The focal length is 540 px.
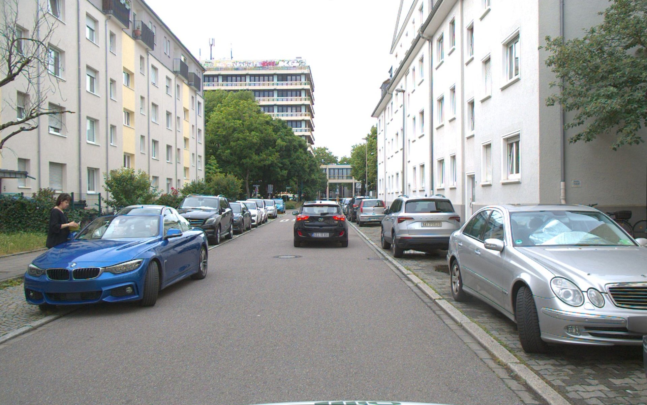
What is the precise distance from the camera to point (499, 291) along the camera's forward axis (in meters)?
6.65

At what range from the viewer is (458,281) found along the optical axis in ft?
27.8

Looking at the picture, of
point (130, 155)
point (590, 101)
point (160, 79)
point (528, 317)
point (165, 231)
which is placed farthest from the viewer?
point (160, 79)

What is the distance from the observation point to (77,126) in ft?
95.6

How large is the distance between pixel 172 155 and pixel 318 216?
1333 inches

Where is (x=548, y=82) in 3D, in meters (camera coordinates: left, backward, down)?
(-6.33, -15.69, -3.21)

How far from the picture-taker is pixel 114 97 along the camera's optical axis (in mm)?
34801

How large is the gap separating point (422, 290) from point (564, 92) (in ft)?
22.5

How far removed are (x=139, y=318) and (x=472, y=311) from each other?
4.58m

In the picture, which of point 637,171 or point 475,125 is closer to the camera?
point 637,171

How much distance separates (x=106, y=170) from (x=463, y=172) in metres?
21.4

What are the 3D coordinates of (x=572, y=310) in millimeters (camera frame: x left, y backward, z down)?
(-2187, -4890, 950)

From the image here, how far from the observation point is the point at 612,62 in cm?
1275

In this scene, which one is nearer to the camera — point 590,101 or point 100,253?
point 100,253

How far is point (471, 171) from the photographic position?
2321 centimetres

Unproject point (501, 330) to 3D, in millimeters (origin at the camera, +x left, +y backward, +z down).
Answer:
(-1990, -6286, 1448)

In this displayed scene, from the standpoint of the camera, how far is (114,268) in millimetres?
7694

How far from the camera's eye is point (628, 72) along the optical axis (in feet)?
42.8

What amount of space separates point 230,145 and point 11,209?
184 ft

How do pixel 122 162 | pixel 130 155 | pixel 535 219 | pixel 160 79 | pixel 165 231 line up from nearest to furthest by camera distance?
1. pixel 535 219
2. pixel 165 231
3. pixel 122 162
4. pixel 130 155
5. pixel 160 79

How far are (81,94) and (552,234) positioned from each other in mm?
28856

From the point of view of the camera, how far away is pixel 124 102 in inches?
1424

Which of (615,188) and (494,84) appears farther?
(494,84)
